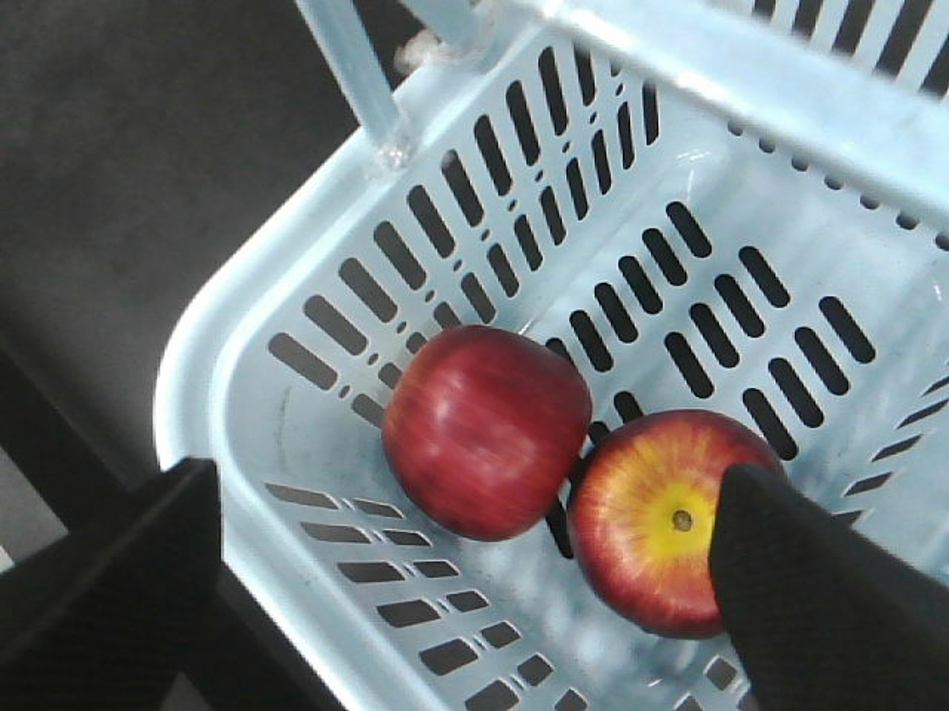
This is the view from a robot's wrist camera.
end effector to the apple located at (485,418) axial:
137 mm.
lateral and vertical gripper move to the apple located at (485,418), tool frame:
3 mm right; 55 mm down.
